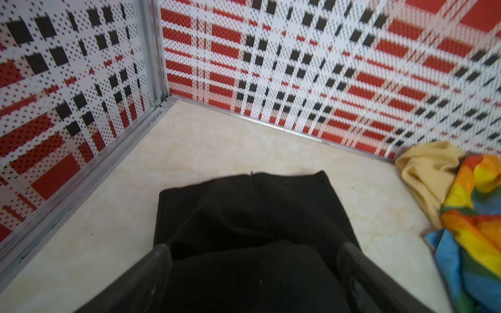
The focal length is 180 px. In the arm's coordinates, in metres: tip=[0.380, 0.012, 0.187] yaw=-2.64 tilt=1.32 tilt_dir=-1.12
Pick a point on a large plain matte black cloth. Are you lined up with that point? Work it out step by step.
Large plain matte black cloth: pixel (252, 211)
Spot straight below the gripper: below the picture
Error right in the picture ≈ 0.031 m
Error up in the picture ≈ 0.125 m
Picture right, in the arm's axes = (cos(yaw), sin(yaw)) = (cos(-2.64), sin(-2.64)) = (-0.877, -0.481)
Picture up, in the arm's axes = (-sin(yaw), cos(yaw)) = (0.481, -0.877)
Move = error right * picture right + error up * picture up = 0.031 * (-0.877, -0.481) + 0.125 * (0.481, -0.877) = (0.033, -0.125) m
Target = tip + move = (0.380, 0.012) + (0.033, -0.125) = (0.413, -0.113) m
Length of the move = sqrt(0.033^2 + (-0.125)^2) = 0.129 m
Lined up (within 0.02 m)? 0.129 >= 0.02, so no
